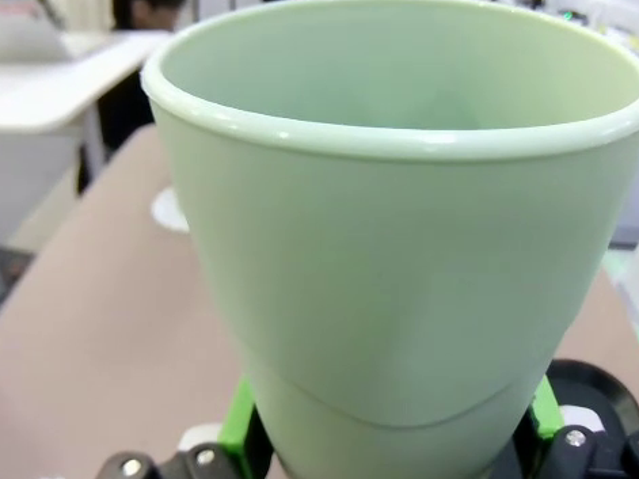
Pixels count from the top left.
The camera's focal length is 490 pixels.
Q: What's the depth of the spot at pixel (x=57, y=467) in this frame?
(A) 28.0 cm
(B) 13.0 cm
A: A
Q: What's the depth of the spot at pixel (x=297, y=291) in this frame?
(A) 6.4 cm
(B) 22.2 cm
(C) 11.9 cm
(D) 3.4 cm
A: A
Q: What's the depth of the spot at pixel (x=147, y=149) in this frame?
(A) 110.5 cm
(B) 63.3 cm
A: B
Q: What's the depth of the spot at pixel (x=111, y=243) in this frame?
(A) 78.1 cm
(B) 212.9 cm
(C) 129.0 cm
(D) 47.3 cm
A: D
Q: What's the depth of the spot at pixel (x=114, y=179) in this frame?
(A) 57.0 cm
(B) 37.4 cm
(C) 24.6 cm
A: A
Q: What's the depth of the spot at pixel (x=40, y=128) in this frame?
(A) 146.2 cm
(B) 73.2 cm
A: B
Q: Length of the straight line joining the spot at pixel (x=114, y=179) and the spot at pixel (x=297, y=291)?
(A) 56.9 cm
(B) 117.4 cm
A: A
Q: Find the depth of the spot at pixel (x=103, y=311).
(A) 40.2 cm
(B) 20.8 cm
A: A
